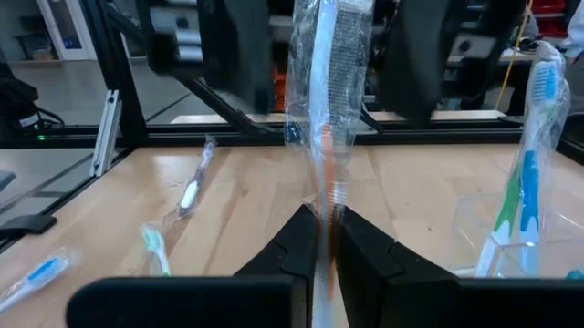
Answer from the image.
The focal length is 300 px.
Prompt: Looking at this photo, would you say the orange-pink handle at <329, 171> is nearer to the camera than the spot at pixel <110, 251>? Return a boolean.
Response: True

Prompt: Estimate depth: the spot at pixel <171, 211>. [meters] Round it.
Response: 0.36 meters

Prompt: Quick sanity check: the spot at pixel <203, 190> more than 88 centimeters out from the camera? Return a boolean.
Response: False

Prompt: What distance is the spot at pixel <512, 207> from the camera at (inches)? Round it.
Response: 9 inches

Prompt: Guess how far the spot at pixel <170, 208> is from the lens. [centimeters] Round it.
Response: 37 centimeters

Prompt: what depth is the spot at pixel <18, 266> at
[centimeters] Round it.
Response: 29 centimeters

